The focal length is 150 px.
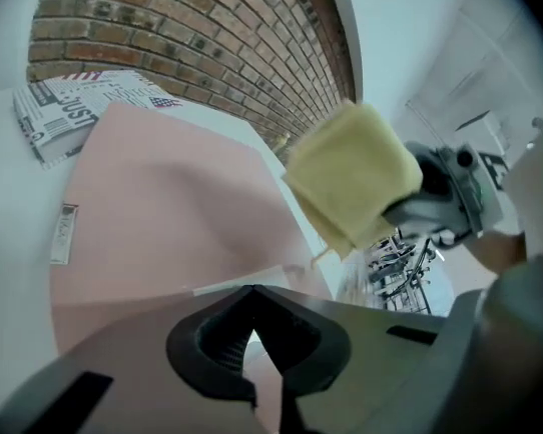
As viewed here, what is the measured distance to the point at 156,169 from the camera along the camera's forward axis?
9.9cm

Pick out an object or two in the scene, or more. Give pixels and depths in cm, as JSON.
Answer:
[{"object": "sheet", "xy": [161, 210], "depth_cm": 8.8}]

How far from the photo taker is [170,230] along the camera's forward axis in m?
0.087

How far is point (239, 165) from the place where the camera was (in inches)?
7.42

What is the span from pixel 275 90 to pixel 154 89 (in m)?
0.697

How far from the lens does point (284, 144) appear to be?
1.020 metres

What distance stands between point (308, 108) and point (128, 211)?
127.6 centimetres

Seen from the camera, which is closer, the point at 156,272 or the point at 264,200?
the point at 156,272

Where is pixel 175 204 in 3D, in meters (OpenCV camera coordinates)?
(-0.070, -0.009, 0.098)

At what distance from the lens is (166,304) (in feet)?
0.256

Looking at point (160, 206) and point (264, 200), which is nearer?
point (160, 206)

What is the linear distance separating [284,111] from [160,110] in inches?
36.00

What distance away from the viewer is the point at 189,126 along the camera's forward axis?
0.522 ft

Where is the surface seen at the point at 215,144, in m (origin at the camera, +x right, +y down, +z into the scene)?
(-0.070, -0.095, 0.177)

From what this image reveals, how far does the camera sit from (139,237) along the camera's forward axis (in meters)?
0.069

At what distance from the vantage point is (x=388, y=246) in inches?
85.85

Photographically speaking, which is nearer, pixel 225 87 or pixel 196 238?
pixel 196 238

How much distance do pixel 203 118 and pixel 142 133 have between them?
10.02 inches
